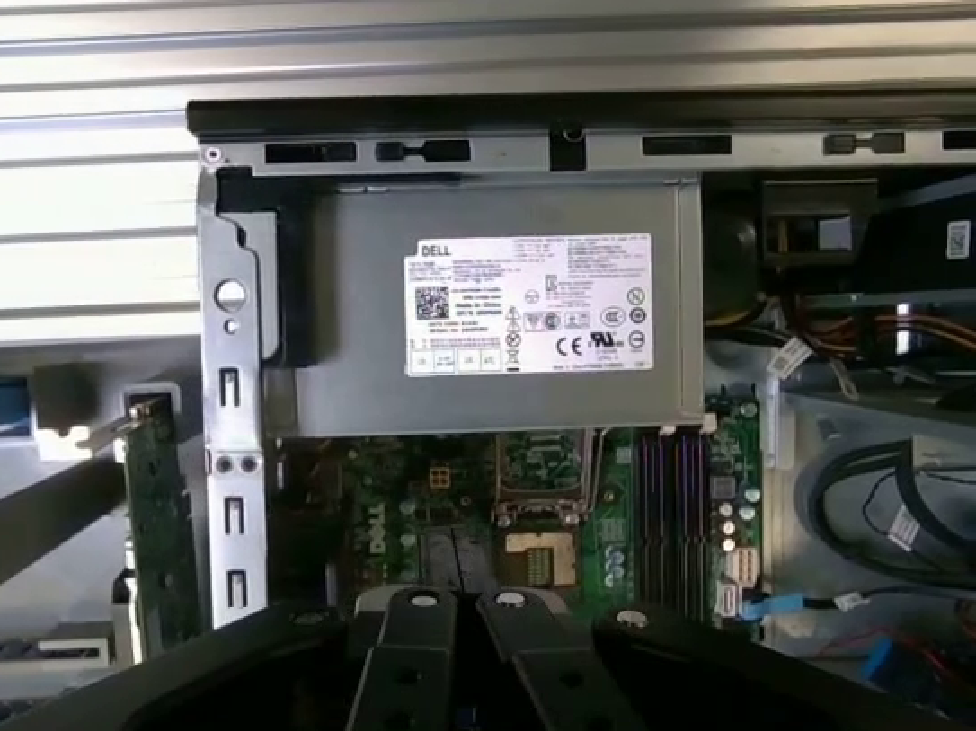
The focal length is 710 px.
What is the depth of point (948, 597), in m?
0.376
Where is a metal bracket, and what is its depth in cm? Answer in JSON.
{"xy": [230, 275], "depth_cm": 20.6}
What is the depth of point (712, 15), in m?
0.370
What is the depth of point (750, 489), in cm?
36.5
